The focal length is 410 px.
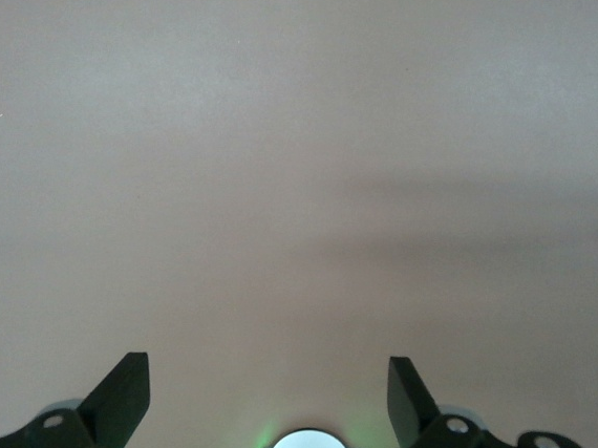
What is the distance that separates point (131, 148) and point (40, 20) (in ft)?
0.69

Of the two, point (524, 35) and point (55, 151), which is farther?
point (55, 151)

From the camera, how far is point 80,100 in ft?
1.93

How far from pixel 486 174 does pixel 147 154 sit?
51.1 cm

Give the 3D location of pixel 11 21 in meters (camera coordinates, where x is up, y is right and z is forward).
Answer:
(0.285, -0.405, 0.564)

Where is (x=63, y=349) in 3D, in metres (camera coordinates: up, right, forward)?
(-0.216, -0.404, 0.688)

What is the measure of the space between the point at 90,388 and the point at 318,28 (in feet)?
2.30

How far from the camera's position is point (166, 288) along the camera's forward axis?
2.164ft

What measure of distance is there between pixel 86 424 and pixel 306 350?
60.2 cm

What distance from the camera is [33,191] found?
622mm

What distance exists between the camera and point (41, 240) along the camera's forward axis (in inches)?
25.25

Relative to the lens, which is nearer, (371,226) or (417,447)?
(417,447)

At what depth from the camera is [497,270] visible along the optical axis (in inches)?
25.57

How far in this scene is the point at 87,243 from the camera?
64.2 cm

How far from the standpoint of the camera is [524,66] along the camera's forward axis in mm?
577

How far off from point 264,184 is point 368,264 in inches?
8.17

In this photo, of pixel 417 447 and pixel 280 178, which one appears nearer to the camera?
pixel 417 447

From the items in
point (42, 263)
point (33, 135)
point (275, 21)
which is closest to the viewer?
point (275, 21)

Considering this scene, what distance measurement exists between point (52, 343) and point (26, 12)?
518 millimetres

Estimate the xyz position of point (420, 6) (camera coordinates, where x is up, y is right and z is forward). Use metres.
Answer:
(0.300, 0.167, 0.558)

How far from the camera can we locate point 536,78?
0.58 metres

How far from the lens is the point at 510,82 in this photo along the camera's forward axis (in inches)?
22.90

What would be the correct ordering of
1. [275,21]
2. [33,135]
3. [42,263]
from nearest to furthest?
[275,21]
[33,135]
[42,263]
